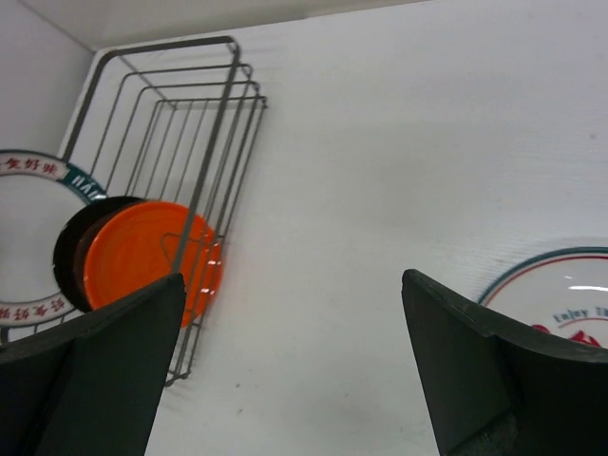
(1) Assuming grippers parked at each side edge of the image and the closer one picks things up, will the right gripper pick up the black plate at (72, 244)?
Solution: No
(2) Would a small pan to the right move the black plate at (72, 244) closer to the edge of the picture?
Solution: Yes
(3) If the photo were rotated a quarter turn counterclockwise, would the orange plate at (134, 249) end up nearer the top or bottom?
Solution: Bottom
